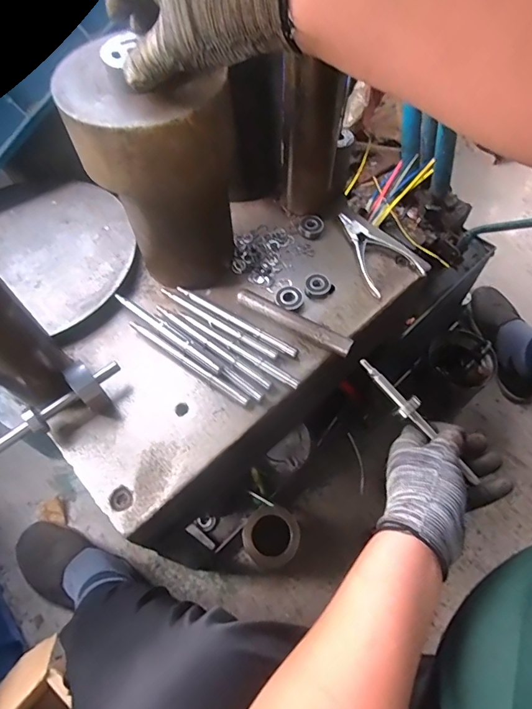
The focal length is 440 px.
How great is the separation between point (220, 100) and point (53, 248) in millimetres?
298

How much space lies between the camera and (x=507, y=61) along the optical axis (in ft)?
0.77

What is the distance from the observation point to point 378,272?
1.764 ft

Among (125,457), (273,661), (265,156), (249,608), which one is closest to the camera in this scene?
(273,661)

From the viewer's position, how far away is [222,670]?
0.31 meters

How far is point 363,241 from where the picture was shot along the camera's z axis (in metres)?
0.55

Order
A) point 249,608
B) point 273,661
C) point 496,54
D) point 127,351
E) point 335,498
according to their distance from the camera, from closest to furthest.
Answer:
1. point 496,54
2. point 273,661
3. point 127,351
4. point 249,608
5. point 335,498

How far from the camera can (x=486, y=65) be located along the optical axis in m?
0.24

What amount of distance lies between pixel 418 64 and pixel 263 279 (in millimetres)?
305

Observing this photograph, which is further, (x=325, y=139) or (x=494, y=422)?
(x=494, y=422)

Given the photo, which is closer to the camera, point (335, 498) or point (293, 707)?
point (293, 707)

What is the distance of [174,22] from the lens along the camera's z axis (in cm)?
28.6

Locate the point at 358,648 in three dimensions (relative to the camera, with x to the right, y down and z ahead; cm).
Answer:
(6.2, 19.8, 29.5)

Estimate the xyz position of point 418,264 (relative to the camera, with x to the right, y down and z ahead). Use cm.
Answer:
(18.5, -11.0, 53.3)

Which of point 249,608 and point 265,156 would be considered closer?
point 265,156

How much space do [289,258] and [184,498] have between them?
0.50m

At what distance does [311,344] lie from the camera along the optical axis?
48.8 cm

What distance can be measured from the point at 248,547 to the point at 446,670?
37.9cm

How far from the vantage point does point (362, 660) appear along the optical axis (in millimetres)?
289

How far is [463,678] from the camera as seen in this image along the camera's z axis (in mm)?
315

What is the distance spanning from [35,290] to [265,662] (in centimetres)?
44.1

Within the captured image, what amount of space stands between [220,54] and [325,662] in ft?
1.34

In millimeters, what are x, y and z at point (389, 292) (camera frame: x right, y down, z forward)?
(147, -74, 521)
